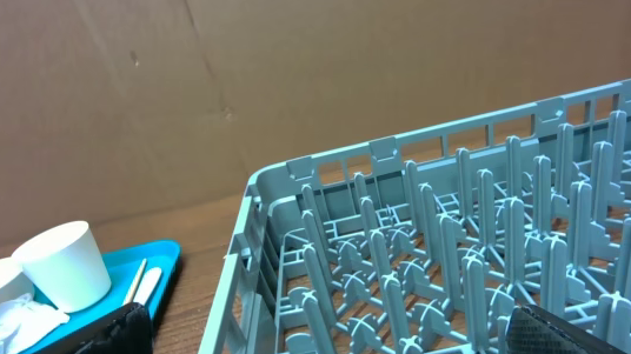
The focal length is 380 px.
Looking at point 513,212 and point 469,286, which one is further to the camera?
point 513,212

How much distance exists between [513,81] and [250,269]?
0.496m

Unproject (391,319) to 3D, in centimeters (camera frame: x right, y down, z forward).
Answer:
(4.8, 9.0, 23.7)

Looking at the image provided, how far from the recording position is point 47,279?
1.330ft

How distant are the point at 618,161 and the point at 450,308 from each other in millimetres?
247

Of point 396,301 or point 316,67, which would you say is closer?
point 396,301

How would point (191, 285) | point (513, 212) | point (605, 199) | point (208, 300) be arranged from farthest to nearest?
point (191, 285), point (208, 300), point (605, 199), point (513, 212)

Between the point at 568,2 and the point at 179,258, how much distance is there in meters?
0.640

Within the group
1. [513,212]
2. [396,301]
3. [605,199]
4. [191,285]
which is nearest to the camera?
[396,301]

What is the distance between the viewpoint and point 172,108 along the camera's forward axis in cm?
59.4

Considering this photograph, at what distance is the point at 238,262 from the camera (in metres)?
0.285

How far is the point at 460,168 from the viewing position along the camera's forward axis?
0.395 meters

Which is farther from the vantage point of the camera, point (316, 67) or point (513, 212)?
point (316, 67)

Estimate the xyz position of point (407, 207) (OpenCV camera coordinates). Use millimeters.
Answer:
(108, 36, 442)

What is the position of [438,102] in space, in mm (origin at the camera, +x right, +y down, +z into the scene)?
(191, -115, 588)

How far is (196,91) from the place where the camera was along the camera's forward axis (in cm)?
58.2

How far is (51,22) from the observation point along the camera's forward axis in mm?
544

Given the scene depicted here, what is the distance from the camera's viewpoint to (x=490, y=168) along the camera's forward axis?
0.413 meters

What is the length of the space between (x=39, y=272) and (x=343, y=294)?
0.315 metres

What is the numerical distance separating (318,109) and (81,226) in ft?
1.145

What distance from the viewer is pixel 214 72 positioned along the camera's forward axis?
1.870 feet

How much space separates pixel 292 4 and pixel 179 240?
0.367m

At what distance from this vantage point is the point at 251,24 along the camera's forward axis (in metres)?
0.542
